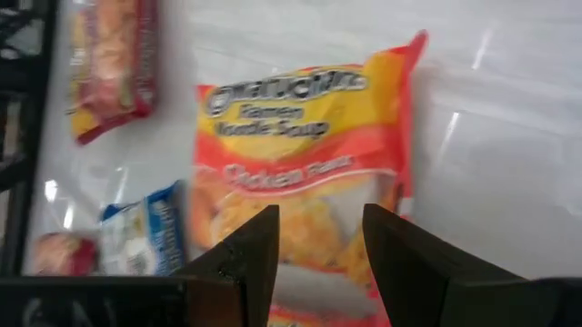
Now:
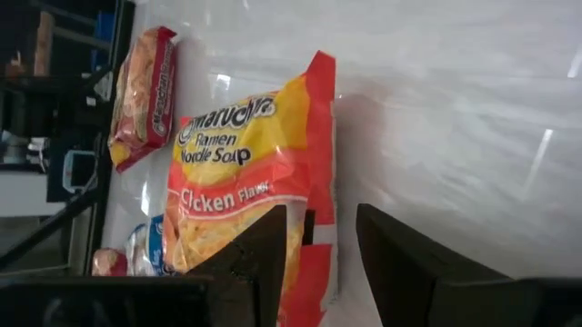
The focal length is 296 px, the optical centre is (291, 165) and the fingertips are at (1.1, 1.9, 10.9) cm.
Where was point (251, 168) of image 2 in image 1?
[328, 142]
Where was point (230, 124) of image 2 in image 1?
[289, 96]
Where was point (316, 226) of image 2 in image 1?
[403, 199]
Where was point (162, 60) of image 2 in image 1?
[145, 13]
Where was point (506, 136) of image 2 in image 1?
out of view
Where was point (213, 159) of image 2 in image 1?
[275, 132]
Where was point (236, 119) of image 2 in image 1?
[296, 91]
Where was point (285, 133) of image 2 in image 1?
[376, 109]
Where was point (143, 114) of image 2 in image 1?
[127, 77]
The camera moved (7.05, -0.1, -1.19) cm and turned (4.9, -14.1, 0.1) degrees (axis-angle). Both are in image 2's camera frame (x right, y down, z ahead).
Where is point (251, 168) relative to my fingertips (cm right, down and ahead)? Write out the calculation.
Match in image 1: (328, 142)
Lens distortion: small
Without the rotation = (328, 142) rotated by (-4.9, 14.1, -0.1) degrees = (406, 167)
Disparity in x = 406 − 251 = 155 px
Pixels from centre = 406 − 291 = 115 px
Depth = (focal length × move right − pixels from centre × move ahead) ÷ disparity = (296 × 7.05 − 115 × (-1.19)) ÷ 155 = (2086.8 − (-136.85)) ÷ 155 = 2223.65 ÷ 155 = 14.3 cm
Right of the camera = (x − centre x) × depth ÷ focal length = (251 − 291) × 14.3 ÷ 296 = -1.9 cm
Down from the camera = (y − centre y) × depth ÷ focal length = (168 − 165) × 14.3 ÷ 296 = 0.1 cm
Offset = (right, down, depth) − fingertips = (-1.9, 0.1, 14.3) − (1.1, 1.9, 10.9) = (-3.0, -1.8, 3.4) cm
Between the fingers? no
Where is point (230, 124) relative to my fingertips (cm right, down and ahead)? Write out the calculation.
Match in image 1: (289, 96)
Lens distortion: small
Without the rotation = (289, 96) rotated by (-4.9, 14.1, -0.1) degrees = (363, 121)
Disparity in x = 363 − 230 = 133 px
Pixels from centre = 363 − 291 = 72 px
Depth = (focal length × move right − pixels from centre × move ahead) ÷ disparity = (296 × 7.05 − 72 × (-1.19)) ÷ 133 = (2086.8 − (-85.68)) ÷ 133 = 2172.48 ÷ 133 = 16.3 cm
Right of the camera = (x − centre x) × depth ÷ focal length = (230 − 291) × 16.3 ÷ 296 = -3.4 cm
Down from the camera = (y − centre y) × depth ÷ focal length = (124 − 165) × 16.3 ÷ 296 = -2.3 cm
Offset = (right, down, depth) − fingertips = (-3.4, -2.3, 16.3) − (1.1, 1.9, 10.9) = (-4.5, -4.2, 5.4) cm
Between the fingers? no
